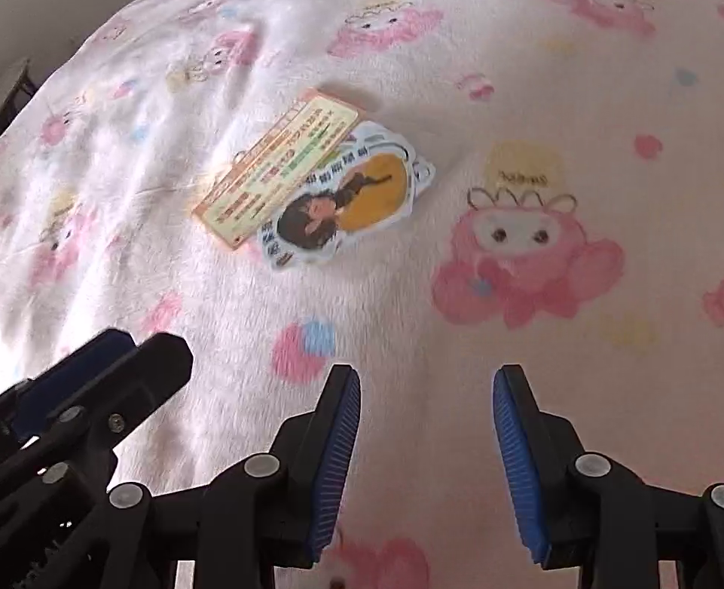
What's the depth to the spot at [396, 476]?
A: 17.7 centimetres
B: 30.5 centimetres
Answer: A
quick q: the spot at [551, 485] under 4 centimetres from the cam?
A: Yes
B: No
Answer: B
Find the depth of the spot at [649, 301].
A: 2.9 centimetres
B: 17.3 centimetres
C: 9.6 centimetres
D: 5.3 centimetres
Answer: B
What is the Euclidean distance between the spot at [329, 7] and the spot at [638, 199]?
A: 30.5 centimetres
B: 94.2 centimetres
C: 53.6 centimetres
Answer: A
am i right that the spot at [329, 7] is further from camera than the spot at [575, 182]
A: No
B: Yes
Answer: B
How far does the spot at [638, 199] lie from the point of view of this shot?
A: 10.5 centimetres
B: 19.2 centimetres
Answer: B
how far away is the spot at [649, 301] from the spot at [551, 299]
A: 4.5 centimetres
B: 2.7 centimetres
Answer: A
What's the range from the camera to the spot at [551, 299]?
A: 13.0 centimetres
B: 18.8 centimetres
C: 39.6 centimetres
D: 27.3 centimetres
Answer: B
